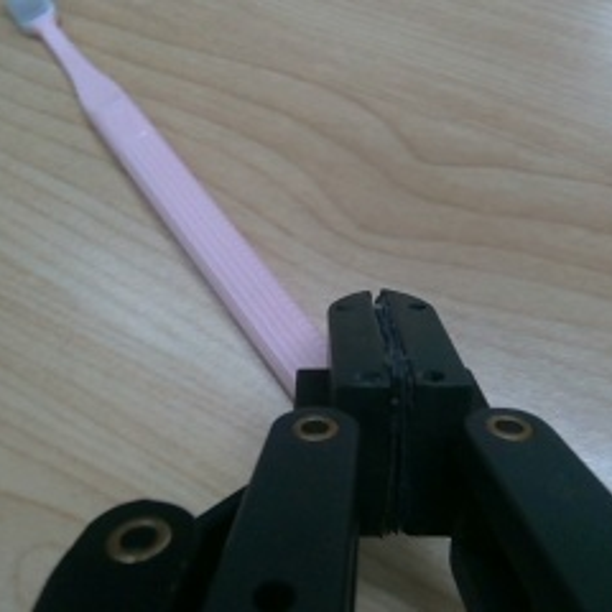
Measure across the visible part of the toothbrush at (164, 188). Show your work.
True size ≈ 1.3 cm
Endpoints: (147, 201), (188, 171)
Size in the image = √((188 − 147)² + (201 − 171)²) = 51 px
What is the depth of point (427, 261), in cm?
12.7
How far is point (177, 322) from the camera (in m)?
0.127
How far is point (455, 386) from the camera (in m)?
0.075
